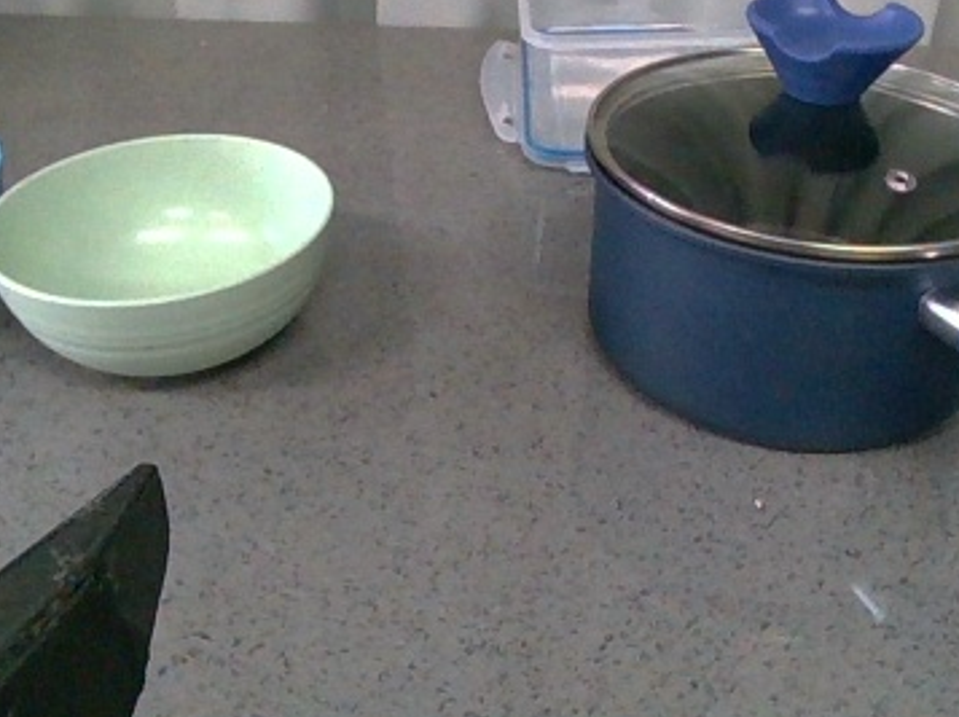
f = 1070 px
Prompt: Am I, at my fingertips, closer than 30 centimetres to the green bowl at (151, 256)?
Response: no

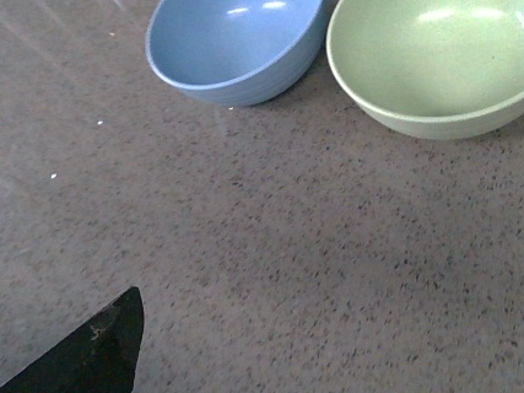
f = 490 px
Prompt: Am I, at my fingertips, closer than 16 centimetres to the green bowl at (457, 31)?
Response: no

